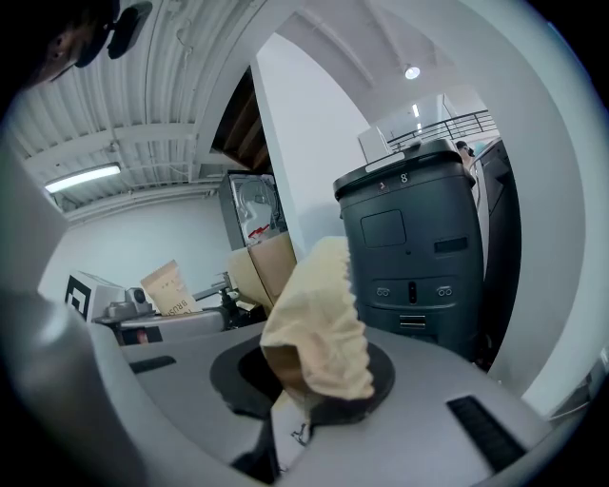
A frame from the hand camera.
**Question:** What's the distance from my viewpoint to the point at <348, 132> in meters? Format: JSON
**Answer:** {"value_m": 1.33}

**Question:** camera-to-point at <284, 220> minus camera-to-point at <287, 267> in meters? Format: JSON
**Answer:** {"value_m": 0.95}

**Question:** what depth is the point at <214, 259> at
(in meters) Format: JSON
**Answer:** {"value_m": 2.61}

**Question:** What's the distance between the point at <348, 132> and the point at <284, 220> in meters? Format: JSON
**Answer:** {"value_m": 1.26}

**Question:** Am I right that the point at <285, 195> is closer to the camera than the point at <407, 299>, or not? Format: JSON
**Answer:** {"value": false}

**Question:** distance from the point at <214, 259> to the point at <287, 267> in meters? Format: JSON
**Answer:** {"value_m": 2.59}

